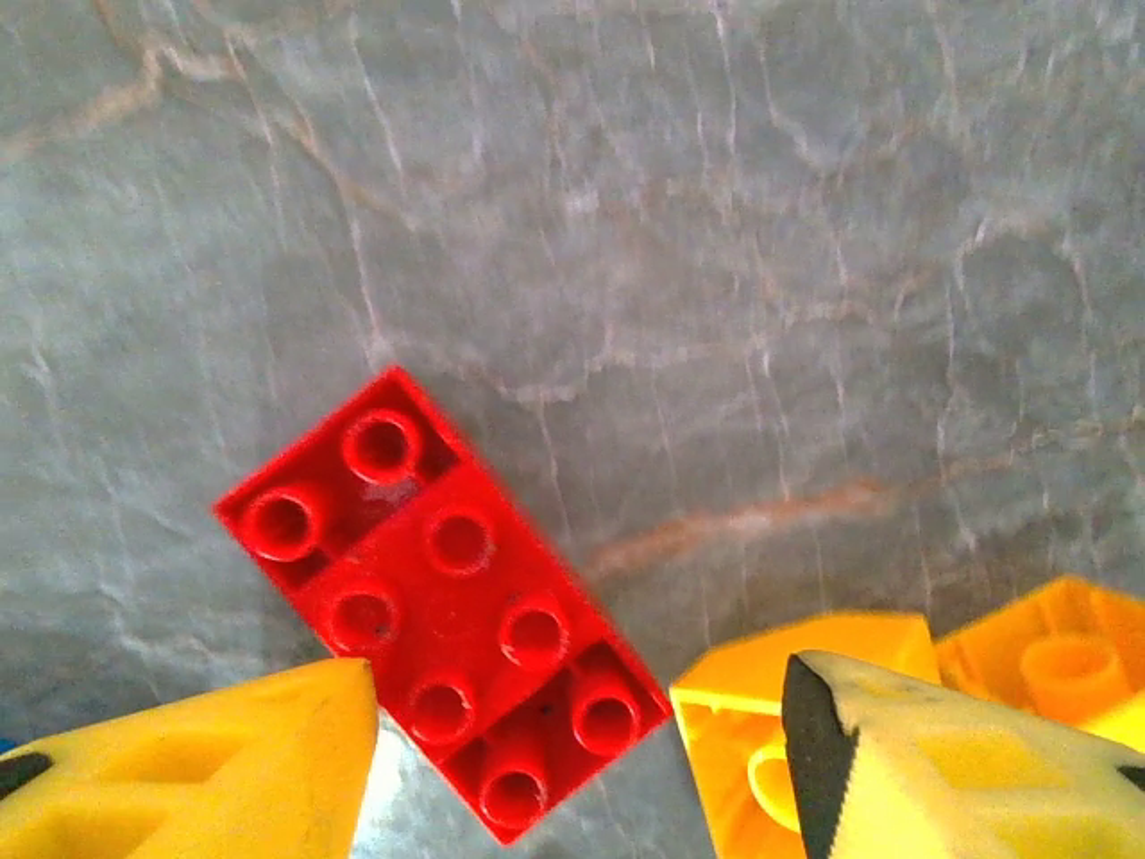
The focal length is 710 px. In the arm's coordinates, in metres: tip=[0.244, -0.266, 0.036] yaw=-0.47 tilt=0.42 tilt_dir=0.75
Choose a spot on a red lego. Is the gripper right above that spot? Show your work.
Red lego: pixel (448, 600)
Spot straight below the gripper: (569, 682)
Offset right in the picture ≈ -0.016 m
Offset up in the picture ≈ 0.012 m
Picture right, in the arm's axes = (cos(yaw), sin(yaw)) = (cos(-0.47), sin(-0.47)) = (0.892, -0.453)
Picture up, in the arm's axes = (-sin(yaw), cos(yaw)) = (0.453, 0.892)
Move = offset right · picture right + offset up · picture up = -0.016 · (0.892, -0.453) + 0.012 · (0.453, 0.892) = (-0.009, 0.018) m
Goal = tip + move = (0.244, -0.266) + (-0.009, 0.018) = (0.235, -0.248) m
Length of the move = √((-0.009)² + 0.018²) = 0.02012 m
Lined up (within 0.02 m)? 0.02012 ≥ 0.02, so no
